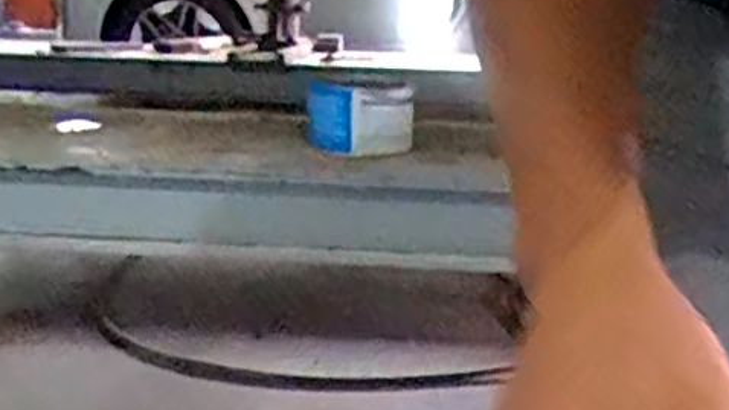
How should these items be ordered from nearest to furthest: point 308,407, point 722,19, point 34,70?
1. point 722,19
2. point 308,407
3. point 34,70

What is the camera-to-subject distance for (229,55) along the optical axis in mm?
2481

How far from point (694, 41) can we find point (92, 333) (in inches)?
66.86

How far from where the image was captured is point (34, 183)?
1152mm

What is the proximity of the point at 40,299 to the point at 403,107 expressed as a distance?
59.18 inches

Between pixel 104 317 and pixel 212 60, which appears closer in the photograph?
pixel 104 317

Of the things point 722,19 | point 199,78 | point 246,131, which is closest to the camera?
point 722,19

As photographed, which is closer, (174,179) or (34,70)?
(174,179)

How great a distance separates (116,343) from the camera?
188.4 centimetres

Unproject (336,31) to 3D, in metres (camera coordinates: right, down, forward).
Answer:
(-0.086, -0.534, 2.714)

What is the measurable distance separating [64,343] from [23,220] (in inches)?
30.25

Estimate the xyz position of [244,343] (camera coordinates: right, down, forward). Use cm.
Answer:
(-25.8, 29.9, 189.4)

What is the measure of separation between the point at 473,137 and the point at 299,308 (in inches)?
30.53

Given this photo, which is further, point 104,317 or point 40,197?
point 104,317

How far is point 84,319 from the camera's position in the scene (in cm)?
197.5

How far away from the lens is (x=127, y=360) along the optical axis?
71.19 inches

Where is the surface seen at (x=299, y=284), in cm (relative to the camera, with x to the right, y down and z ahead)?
(-14.3, 17.6, 194.9)

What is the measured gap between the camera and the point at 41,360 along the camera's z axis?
1.809 m

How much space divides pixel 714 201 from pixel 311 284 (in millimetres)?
1541

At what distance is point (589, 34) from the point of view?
0.438 m

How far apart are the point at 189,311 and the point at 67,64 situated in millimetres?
1172

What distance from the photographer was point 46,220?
1165 millimetres

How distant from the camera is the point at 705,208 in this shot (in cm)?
46.0
